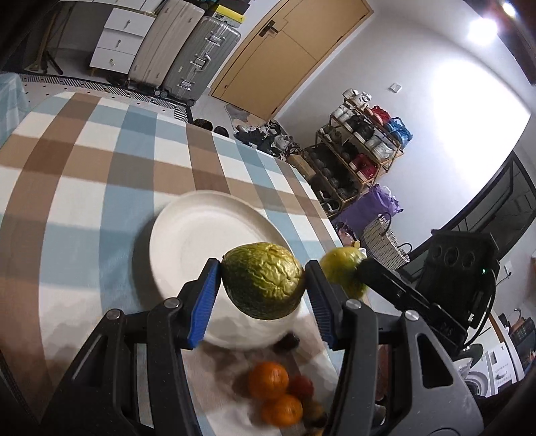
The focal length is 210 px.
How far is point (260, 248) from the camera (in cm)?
11.1
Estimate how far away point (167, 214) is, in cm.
23.0
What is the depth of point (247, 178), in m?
0.434
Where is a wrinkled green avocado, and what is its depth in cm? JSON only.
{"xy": [263, 280], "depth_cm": 9.8}
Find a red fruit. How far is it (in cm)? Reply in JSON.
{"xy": [302, 386], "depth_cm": 18.0}
